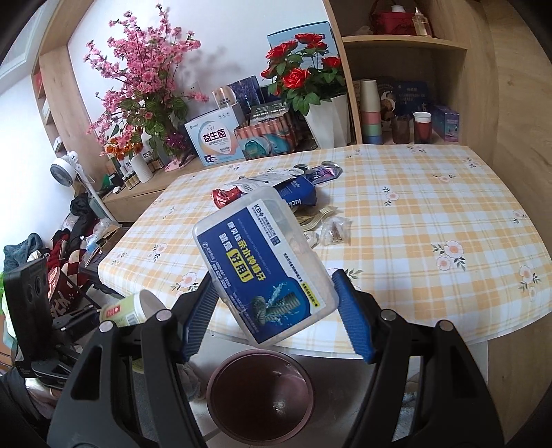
Q1. I'd like to know the width of the blue label at (262,265). Answer in inches.
A1. Approximately 1.5 inches.

Q2. Next: the blue label at (262,265) or the cup at (128,308), which is closer to the camera?
A2. The blue label.

Q3. How far apart are the blue label at (262,265) and the cup at (128,308) in real space, point to point? Answer in inches.
A3. Approximately 5.9 inches.

